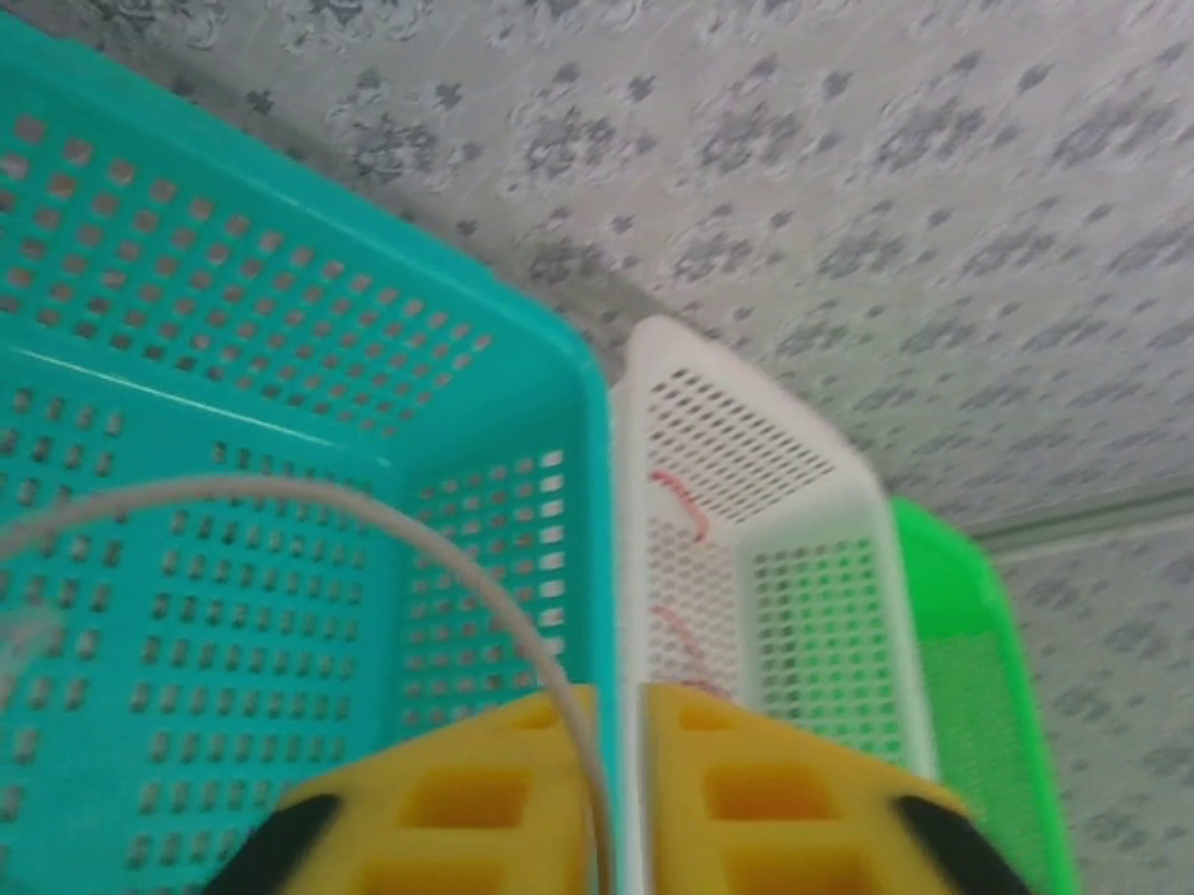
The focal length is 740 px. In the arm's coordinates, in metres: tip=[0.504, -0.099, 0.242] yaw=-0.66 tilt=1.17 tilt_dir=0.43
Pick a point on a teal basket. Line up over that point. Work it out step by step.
Teal basket: pixel (213, 312)
Going straight down, the gripper lands at: (104, 796)
Offset right in the picture ~ -0.024 m (measured in the arm's xy plane; from this camera angle, the point appears right of the landing spot)
Offset up in the picture ~ 0.148 m
Picture right, in the arm's axes = (cos(yaw), sin(yaw)) = (cos(-0.66), sin(-0.66)) = (0.790, -0.613)
Picture up, in the arm's axes = (-sin(yaw), cos(yaw)) = (0.613, 0.790)
Move = offset right * picture right + offset up * picture up = -0.024 * (0.790, -0.613) + 0.148 * (0.613, 0.790) = (0.072, 0.132) m
New position = tip + move = (0.504, -0.099) + (0.072, 0.132) = (0.576, 0.033) m
Length of the move = sqrt(0.072**2 + 0.132**2) = 0.150 m
Lined up to begin with (within 0.02 m)? 0.150 >= 0.02, so no
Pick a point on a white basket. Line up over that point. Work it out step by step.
White basket: pixel (790, 601)
Going straight down, the gripper lands at: (104, 796)
Offset right in the picture ~ 0.356 m
Offset up in the picture ~ 0.136 m
Picture right, in the arm's axes = (cos(yaw), sin(yaw)) = (cos(-0.66), sin(-0.66)) = (0.790, -0.613)
Picture up, in the arm's axes = (-sin(yaw), cos(yaw)) = (0.613, 0.790)
Move = offset right * picture right + offset up * picture up = 0.356 * (0.790, -0.613) + 0.136 * (0.613, 0.790) = (0.365, -0.111) m
New position = tip + move = (0.504, -0.099) + (0.365, -0.111) = (0.869, -0.210) m
Length of the move = sqrt(0.365**2 + (-0.111)**2) = 0.382 m
Lined up to begin with (within 0.02 m)? 0.382 >= 0.02, so no
